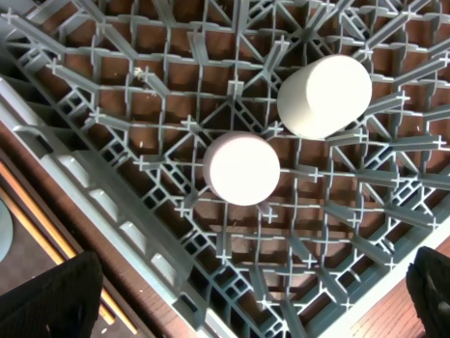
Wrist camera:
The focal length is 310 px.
est. length of the white cup at (324, 93):
9.0cm
breadth of the white cup at (324, 93):
5.9cm
closer one (the grey rack, the white cup at (324, 93)):
The white cup
